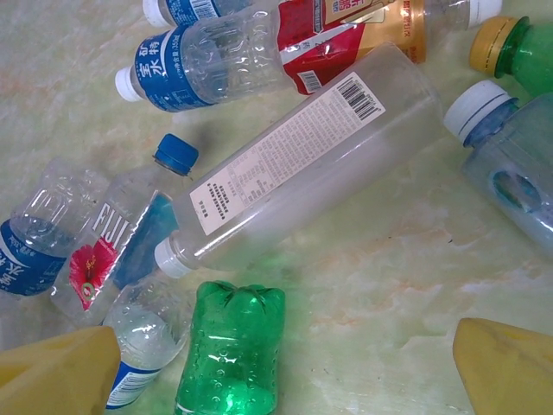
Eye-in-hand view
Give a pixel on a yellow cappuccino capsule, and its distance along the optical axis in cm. This image doesn't seem to have a yellow cappuccino capsule in it.
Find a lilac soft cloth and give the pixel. This image doesn't seem to have a lilac soft cloth in it.
